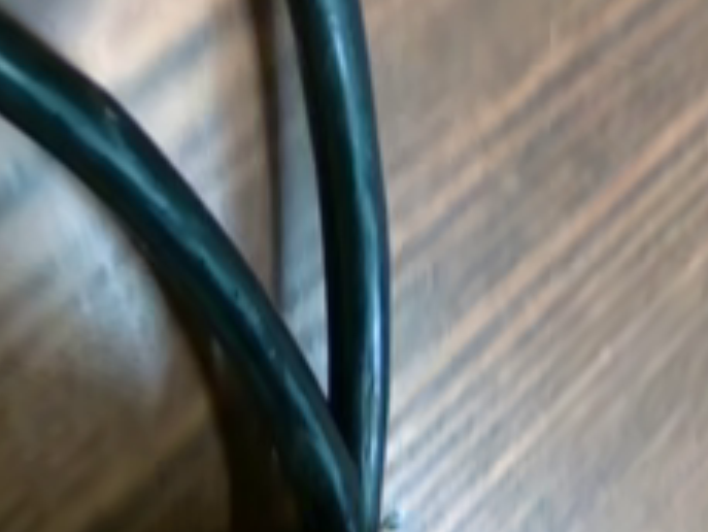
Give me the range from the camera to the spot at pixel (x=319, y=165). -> The camera is 7.9 cm from the spot at pixel (x=319, y=165).
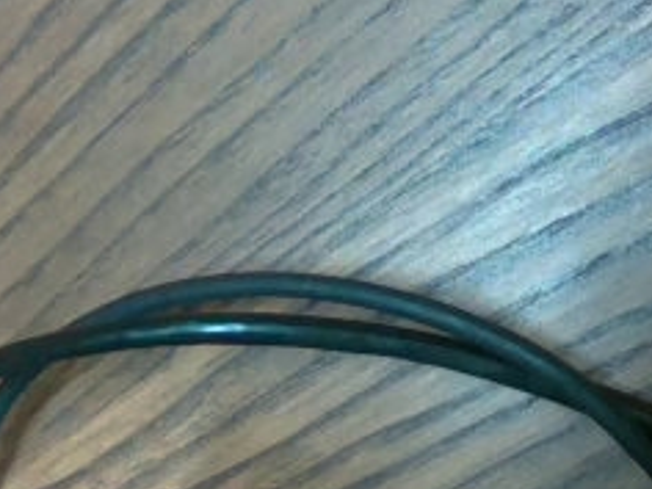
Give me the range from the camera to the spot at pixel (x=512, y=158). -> The camera is 14.3 cm from the spot at pixel (x=512, y=158).
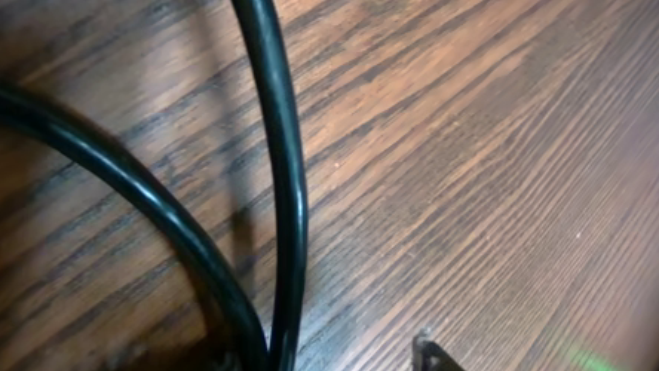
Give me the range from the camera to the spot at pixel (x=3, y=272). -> The camera is 6.6 cm from the spot at pixel (x=3, y=272).
